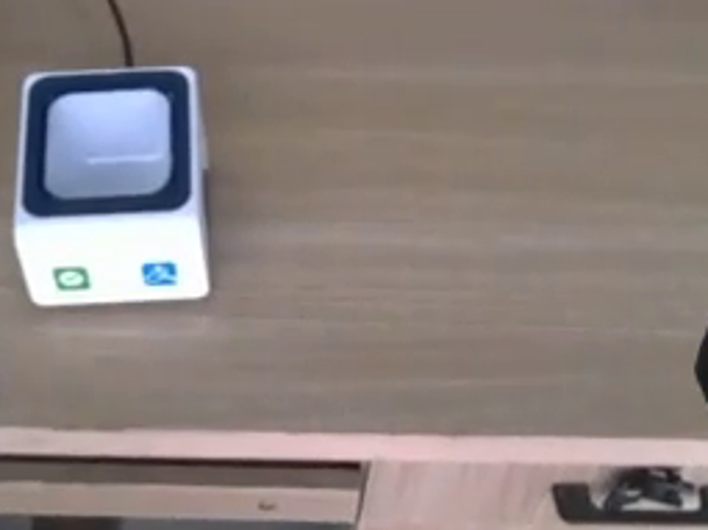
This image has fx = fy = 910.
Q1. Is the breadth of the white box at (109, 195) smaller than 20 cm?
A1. Yes.

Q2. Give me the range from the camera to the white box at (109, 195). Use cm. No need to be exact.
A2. About 45 cm.

